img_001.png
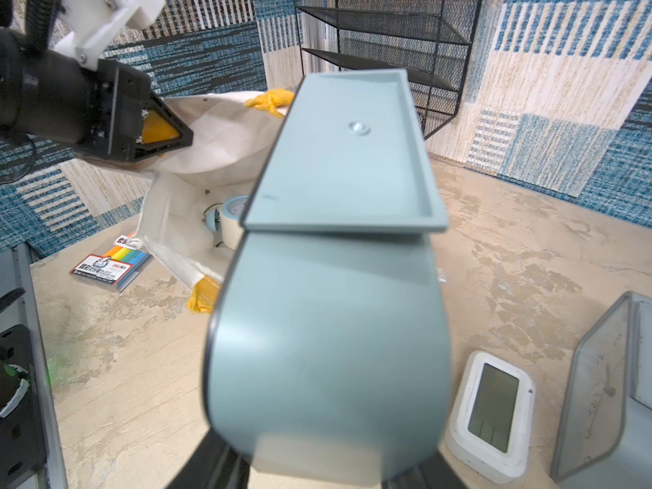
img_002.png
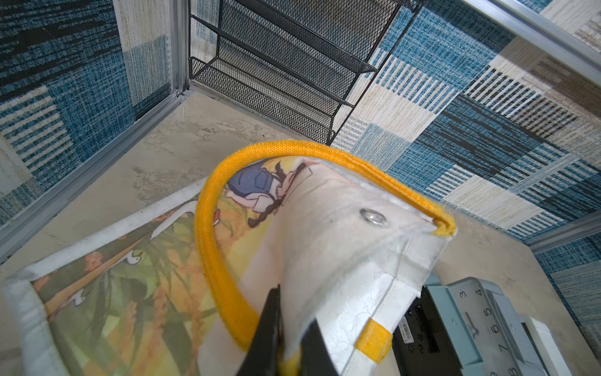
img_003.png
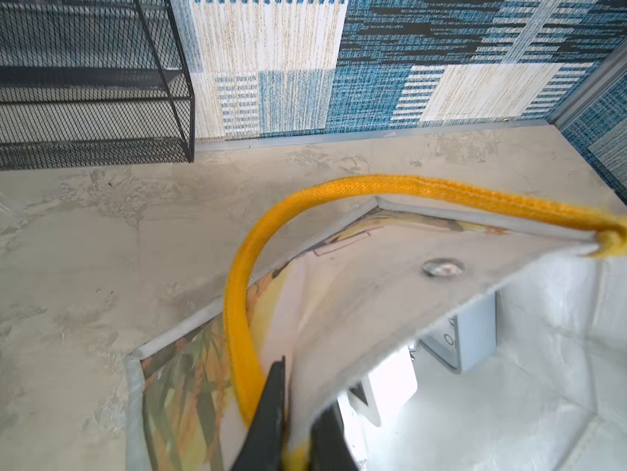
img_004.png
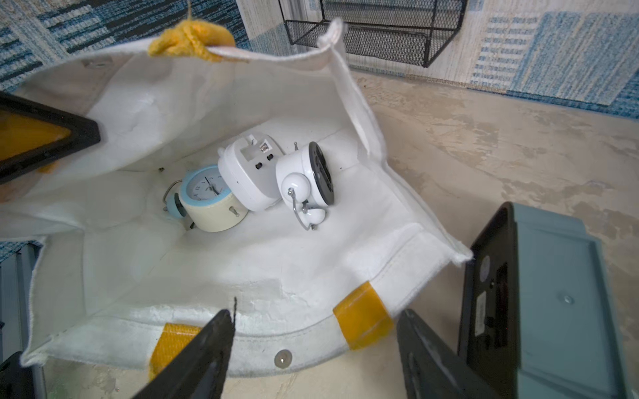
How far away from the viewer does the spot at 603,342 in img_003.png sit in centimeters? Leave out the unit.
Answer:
17.4
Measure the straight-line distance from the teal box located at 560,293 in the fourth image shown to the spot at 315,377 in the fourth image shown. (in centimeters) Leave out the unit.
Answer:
19.7
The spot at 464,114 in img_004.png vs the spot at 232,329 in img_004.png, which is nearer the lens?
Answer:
spot at 232,329 in img_004.png
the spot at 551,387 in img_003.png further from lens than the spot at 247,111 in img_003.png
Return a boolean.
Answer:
false
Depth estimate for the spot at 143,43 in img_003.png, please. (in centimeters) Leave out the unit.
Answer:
31.3
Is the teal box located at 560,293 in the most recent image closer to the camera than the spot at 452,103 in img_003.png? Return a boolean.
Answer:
true
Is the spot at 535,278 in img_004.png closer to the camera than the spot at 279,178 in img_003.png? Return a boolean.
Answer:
true
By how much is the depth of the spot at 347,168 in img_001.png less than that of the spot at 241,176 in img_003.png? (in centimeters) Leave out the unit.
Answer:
35.0
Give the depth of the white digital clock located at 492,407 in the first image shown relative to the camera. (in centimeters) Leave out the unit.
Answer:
24.5
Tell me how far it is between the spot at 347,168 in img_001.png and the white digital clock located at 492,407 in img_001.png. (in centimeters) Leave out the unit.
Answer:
26.2
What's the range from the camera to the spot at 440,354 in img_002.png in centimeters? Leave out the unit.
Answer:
27.7
